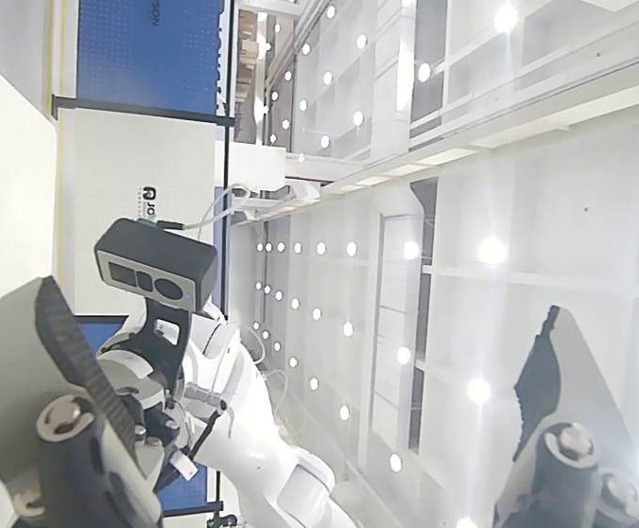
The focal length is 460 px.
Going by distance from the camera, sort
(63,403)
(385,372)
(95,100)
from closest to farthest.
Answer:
(63,403) → (95,100) → (385,372)

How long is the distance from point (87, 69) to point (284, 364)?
17.861 feet

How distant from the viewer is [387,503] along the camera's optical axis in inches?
240.34

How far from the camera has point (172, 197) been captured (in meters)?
3.172

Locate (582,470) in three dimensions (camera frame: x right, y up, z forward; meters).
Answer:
(0.043, -0.033, 0.070)

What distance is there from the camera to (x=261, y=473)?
1.375 feet

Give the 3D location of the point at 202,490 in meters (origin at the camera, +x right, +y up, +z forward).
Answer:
(-0.917, -1.774, 3.423)

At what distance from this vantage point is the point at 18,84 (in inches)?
91.31

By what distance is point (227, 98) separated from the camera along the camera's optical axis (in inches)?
128.73

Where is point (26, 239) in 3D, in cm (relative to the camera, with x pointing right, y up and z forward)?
(-43.4, 3.6, 66.4)

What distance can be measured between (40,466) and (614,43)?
546.0 cm

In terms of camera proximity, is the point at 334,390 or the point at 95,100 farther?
the point at 334,390

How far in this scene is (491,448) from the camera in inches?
198.59

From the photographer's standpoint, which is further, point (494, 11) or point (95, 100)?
point (494, 11)

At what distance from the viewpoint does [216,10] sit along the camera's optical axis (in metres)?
3.232

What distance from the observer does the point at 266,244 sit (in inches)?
290.56

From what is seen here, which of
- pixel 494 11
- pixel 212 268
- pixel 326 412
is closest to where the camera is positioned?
pixel 212 268

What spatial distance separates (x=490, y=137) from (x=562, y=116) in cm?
71.0

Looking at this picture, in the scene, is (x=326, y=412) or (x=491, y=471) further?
(x=326, y=412)

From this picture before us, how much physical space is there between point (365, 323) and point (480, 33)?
3903mm

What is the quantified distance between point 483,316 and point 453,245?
95.1cm

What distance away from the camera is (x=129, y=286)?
0.896 feet

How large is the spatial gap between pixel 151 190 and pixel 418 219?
3861mm
